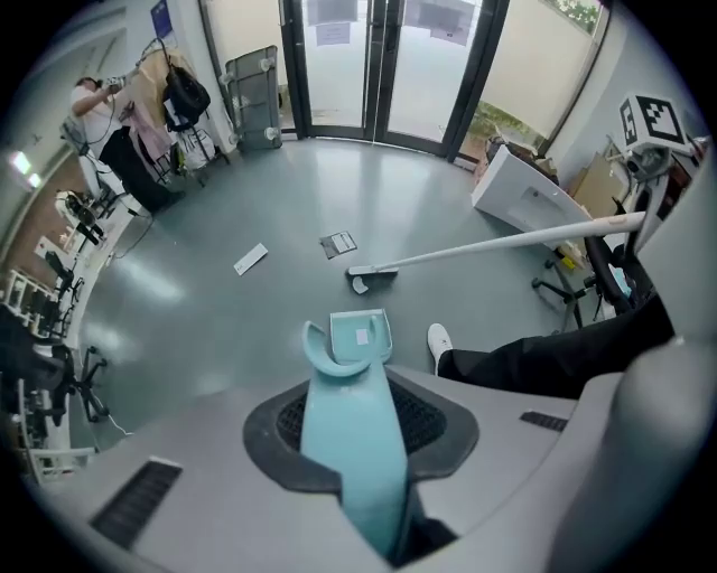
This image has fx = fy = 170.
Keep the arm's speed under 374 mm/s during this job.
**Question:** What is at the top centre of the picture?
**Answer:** It is a pair of glass doors with dark frames.

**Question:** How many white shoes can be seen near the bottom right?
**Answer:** One

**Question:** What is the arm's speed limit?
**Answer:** 374 mm/s

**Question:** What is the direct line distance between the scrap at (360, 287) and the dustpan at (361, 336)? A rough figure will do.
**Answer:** 0.24 m

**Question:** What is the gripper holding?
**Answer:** A teal dustpan

